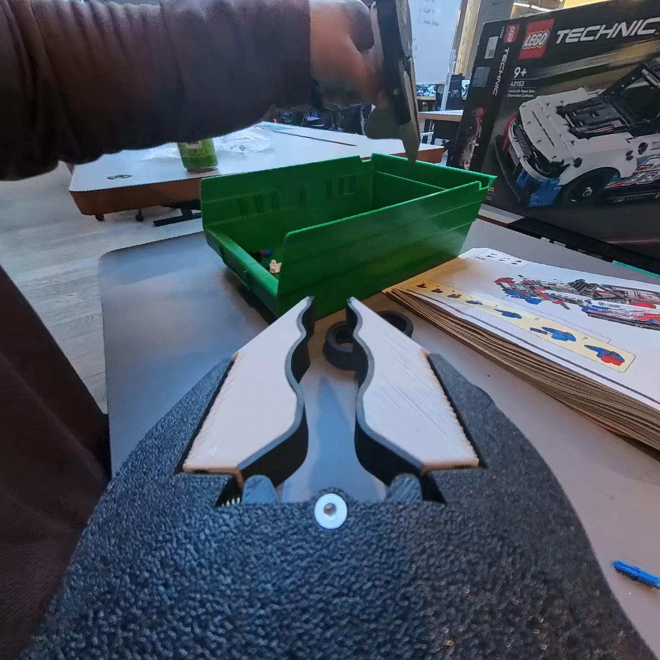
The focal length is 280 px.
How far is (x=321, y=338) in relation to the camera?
0.274m

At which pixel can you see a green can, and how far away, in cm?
(197, 156), 47.0 cm

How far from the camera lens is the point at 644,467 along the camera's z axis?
6.95 inches

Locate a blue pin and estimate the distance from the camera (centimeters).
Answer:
(637, 574), 13.4 centimeters

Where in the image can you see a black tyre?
(339, 344)

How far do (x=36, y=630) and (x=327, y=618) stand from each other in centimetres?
17.6

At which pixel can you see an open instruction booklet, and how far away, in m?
(544, 321), 0.240 m

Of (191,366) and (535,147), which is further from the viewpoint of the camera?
(535,147)

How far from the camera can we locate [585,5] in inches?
14.45

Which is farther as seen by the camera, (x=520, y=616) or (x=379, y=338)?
(x=379, y=338)

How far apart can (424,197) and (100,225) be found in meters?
3.105

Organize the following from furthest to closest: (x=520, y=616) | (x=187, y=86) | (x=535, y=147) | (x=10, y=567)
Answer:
1. (x=535, y=147)
2. (x=187, y=86)
3. (x=10, y=567)
4. (x=520, y=616)

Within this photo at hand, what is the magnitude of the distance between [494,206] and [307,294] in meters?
0.504

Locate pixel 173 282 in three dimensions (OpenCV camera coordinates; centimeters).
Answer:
(-19.6, -5.9, 35.7)

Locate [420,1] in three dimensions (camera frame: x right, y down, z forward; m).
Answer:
(0.740, -2.702, 2.331)

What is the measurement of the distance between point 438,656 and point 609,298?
13.57 inches

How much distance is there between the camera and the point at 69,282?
68.48 inches

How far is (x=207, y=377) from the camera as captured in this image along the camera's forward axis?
0.286 ft

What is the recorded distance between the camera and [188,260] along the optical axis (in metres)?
0.405

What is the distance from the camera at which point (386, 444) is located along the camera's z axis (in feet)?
0.223

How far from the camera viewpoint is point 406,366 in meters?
0.092
